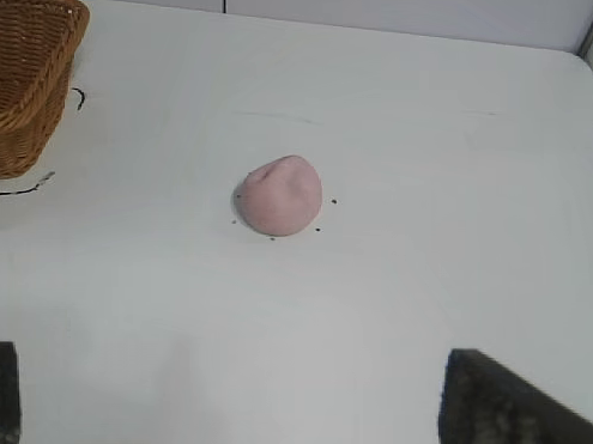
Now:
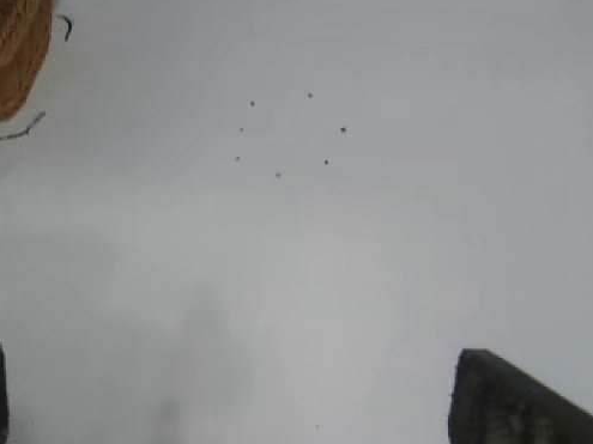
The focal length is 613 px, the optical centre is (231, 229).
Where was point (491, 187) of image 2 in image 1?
[470, 262]
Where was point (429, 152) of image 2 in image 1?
[412, 228]
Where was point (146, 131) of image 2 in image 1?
[148, 194]
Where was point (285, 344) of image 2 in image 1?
[271, 400]
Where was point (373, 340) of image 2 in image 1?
[355, 400]
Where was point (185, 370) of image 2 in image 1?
[171, 421]
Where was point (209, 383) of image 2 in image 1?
[194, 435]
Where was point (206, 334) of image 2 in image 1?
[194, 387]
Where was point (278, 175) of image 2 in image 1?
[270, 241]
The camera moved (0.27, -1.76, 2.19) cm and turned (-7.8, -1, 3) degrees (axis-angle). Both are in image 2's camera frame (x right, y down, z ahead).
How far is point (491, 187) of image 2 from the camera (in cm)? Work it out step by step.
In image 1: (470, 262)
Lens distortion: small
Without the rotation = (470, 262) rotated by (7.8, 1, -3) degrees = (482, 165)
Disparity in y = 165 - 187 = -22 px
Pixels from centre = 165 - 229 = -64 px
Depth = (focal length × move down - pixels from centre × move ahead) / disparity = (613 × (-1.76) - (-64) × 2.19) / (-22) = (-1078.88 - (-140.16)) / (-22) = -938.72 / (-22) = 42.7 cm
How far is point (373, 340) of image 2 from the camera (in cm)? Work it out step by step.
In image 1: (355, 400)
Lens distortion: small
Without the rotation = (355, 400) rotated by (7.8, 1, -3) degrees = (369, 307)
Disparity in y = 307 - 340 = -33 px
Pixels from centre = 307 - 229 = 78 px
Depth = (focal length × move down - pixels from centre × move ahead) / disparity = (613 × (-1.76) - 78 × 2.19) / (-33) = (-1078.88 - 170.82) / (-33) = -1249.7 / (-33) = 37.9 cm
